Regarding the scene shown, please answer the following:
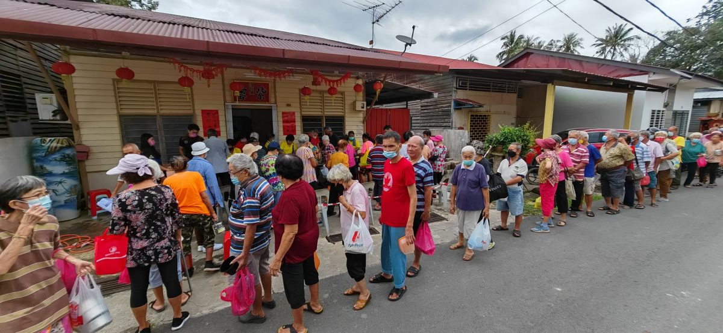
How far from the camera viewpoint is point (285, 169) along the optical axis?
2.34m

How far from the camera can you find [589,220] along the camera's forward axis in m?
5.57

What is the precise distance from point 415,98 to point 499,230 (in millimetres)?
7165

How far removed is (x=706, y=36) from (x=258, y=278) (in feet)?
106

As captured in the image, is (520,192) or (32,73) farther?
(32,73)

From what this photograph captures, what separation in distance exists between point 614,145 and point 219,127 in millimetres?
9059

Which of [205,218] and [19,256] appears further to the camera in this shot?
[205,218]

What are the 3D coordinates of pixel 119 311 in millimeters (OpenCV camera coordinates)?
(-2569, 1542, 3006)

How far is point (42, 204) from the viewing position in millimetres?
1933

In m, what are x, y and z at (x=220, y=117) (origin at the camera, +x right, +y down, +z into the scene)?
(-3.56, -1.23, 7.13)

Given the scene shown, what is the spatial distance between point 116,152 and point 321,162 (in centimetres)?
454

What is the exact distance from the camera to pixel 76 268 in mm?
2074

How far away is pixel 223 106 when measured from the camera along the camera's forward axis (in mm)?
7148

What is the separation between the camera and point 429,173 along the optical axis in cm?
334

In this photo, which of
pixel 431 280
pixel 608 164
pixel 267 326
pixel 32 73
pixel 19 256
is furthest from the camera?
pixel 32 73

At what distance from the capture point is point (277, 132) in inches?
305

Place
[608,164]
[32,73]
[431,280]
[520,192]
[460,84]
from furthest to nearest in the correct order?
[460,84], [32,73], [608,164], [520,192], [431,280]

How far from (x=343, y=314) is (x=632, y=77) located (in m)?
18.3

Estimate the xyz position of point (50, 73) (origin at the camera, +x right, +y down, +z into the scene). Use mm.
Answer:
(-9095, -2717, 8289)

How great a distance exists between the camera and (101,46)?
4.12m

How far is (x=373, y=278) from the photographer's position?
345 cm

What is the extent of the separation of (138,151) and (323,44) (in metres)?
4.85

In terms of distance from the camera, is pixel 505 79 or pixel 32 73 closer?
pixel 32 73
